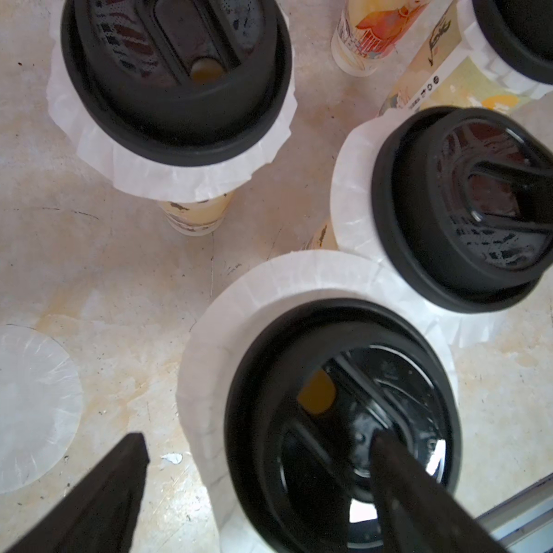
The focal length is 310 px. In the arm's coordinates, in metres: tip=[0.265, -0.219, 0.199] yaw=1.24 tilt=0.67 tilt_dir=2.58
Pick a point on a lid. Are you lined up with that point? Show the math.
Lid: at (179, 70)
Where the gripper would land if lowered straight down: (256, 447)
Gap right in the image ≈ -0.027 m
Gap up in the image ≈ 0.118 m
Image right, in the arm's axes = (cos(yaw), sin(yaw)) = (cos(1.24), sin(1.24)) = (0.325, 0.946)
Image up, in the arm's axes = (-sin(yaw), cos(yaw)) = (-0.946, 0.325)
Move = gap right × image right + gap up × image up = -0.027 × (0.325, 0.946) + 0.118 × (-0.946, 0.325) = (-0.120, 0.013) m
New position = tip + move = (0.265, -0.219) + (-0.120, 0.013) = (0.145, -0.206) m
Length of the move = √((-0.120)² + 0.013²) = 0.121 m
Lined up (within 0.02 m)? 0.121 ≥ 0.02, so no
